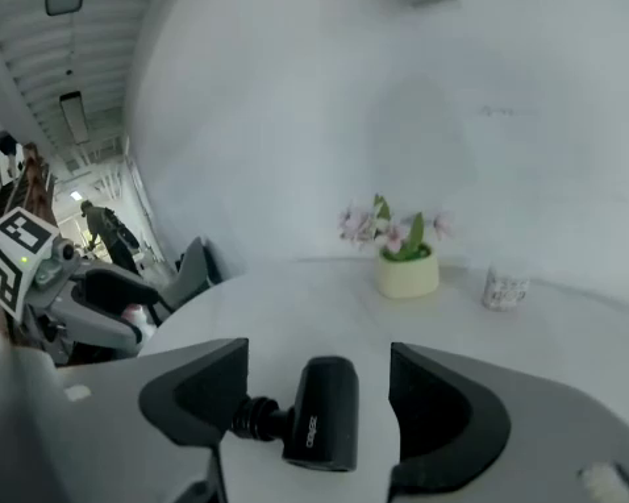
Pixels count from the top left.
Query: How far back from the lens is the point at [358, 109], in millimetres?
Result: 357 millimetres
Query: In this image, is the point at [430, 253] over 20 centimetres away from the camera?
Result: yes
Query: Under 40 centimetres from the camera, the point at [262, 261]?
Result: no
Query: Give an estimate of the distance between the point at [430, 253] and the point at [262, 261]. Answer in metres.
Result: 0.714 metres
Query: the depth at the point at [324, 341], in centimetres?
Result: 32.6 centimetres
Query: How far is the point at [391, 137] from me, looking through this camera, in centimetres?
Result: 35.1 centimetres
